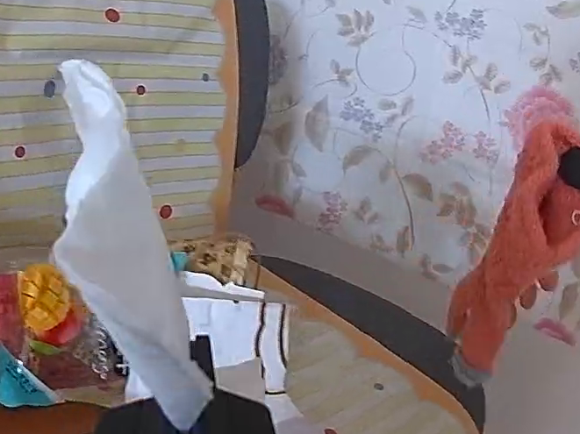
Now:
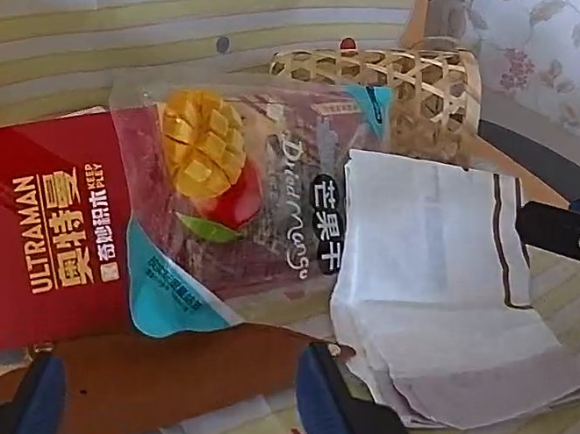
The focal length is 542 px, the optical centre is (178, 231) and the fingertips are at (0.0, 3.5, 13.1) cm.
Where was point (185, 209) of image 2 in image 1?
[29, 335]
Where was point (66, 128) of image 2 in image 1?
out of view
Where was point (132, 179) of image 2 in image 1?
out of view
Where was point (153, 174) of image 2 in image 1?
[12, 313]
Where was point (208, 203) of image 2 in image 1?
[43, 333]
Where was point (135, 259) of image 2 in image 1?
out of view
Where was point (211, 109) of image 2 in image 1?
[50, 276]
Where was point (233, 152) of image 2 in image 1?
[62, 303]
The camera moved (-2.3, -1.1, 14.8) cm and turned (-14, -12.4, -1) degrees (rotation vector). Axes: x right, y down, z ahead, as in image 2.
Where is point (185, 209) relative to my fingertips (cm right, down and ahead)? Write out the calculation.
Same point in image 1: (29, 335)
Lens distortion: too large to triangulate
Estimated depth ≈ 19.4 cm
Right of the camera = (x − centre x) × depth ÷ focal length = (185 − 178) × 19.4 ÷ 542 = 0.3 cm
Down from the camera = (y − centre y) × depth ÷ focal length = (209 − 231) × 19.4 ÷ 542 = -0.8 cm
Offset = (right, down, depth) − fingertips = (0.3, -0.8, 19.4) − (0.0, 3.5, 13.1) = (0.3, -4.3, 6.3) cm
If I closed now, would that point be between the fingertips? no
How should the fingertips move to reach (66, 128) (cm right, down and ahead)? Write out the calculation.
Same point in image 1: out of view, so can't triangulate
Estimated depth ≈ 18.5 cm
Right of the camera = (x − centre x) × depth ÷ focal length = (66 − 178) × 18.5 ÷ 542 = -3.8 cm
Down from the camera = (y − centre y) × depth ÷ focal length = (128 − 231) × 18.5 ÷ 542 = -3.5 cm
Offset = (right, down, depth) − fingertips = (-3.8, -3.5, 18.5) − (0.0, 3.5, 13.1) = (-3.8, -7.0, 5.4) cm
If I closed now, would that point be between the fingertips? no
